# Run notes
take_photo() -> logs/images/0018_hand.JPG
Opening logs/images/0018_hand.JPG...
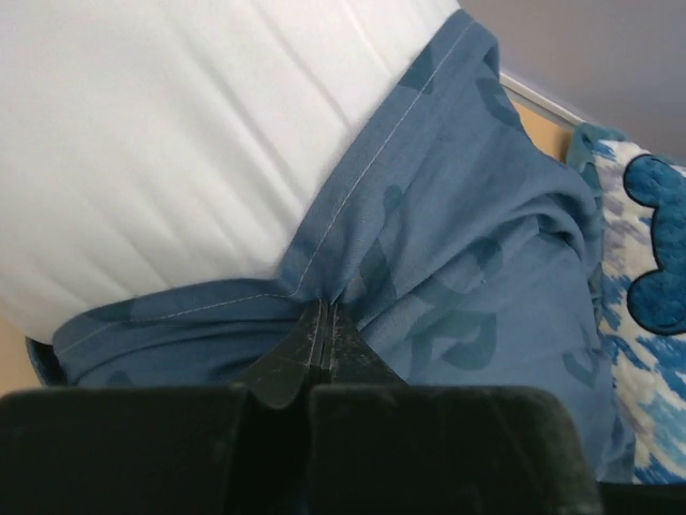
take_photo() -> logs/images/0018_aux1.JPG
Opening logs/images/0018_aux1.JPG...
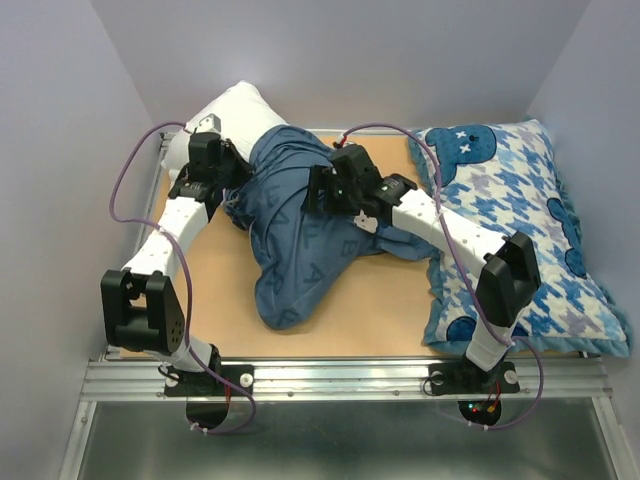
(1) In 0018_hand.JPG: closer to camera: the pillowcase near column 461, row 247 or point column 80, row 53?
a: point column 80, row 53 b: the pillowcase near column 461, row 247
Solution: a
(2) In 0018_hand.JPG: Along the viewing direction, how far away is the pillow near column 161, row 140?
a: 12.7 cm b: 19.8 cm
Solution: a
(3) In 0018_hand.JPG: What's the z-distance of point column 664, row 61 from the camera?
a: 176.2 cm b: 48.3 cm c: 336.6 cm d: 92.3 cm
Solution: b
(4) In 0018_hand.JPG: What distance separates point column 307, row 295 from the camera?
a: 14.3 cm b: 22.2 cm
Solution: a
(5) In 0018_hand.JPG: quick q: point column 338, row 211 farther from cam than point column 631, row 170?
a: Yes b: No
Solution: b
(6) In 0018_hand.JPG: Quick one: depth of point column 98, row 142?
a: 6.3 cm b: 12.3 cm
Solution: b
